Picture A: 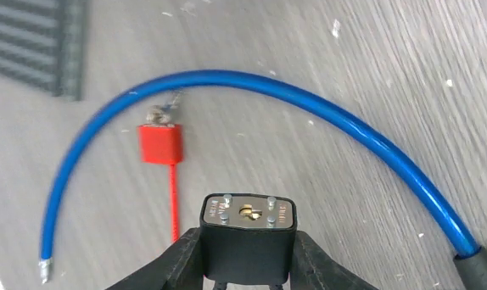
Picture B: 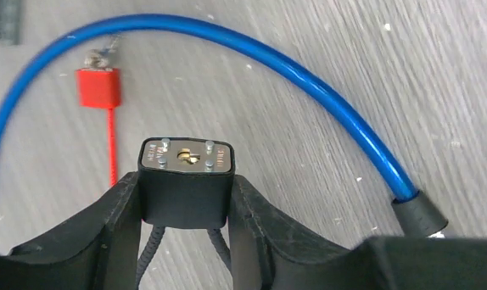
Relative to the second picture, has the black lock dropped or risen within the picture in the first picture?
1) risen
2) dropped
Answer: 2)
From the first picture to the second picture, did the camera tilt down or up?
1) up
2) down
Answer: 2)
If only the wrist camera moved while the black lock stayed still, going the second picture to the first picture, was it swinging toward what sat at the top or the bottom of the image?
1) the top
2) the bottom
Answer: 1)
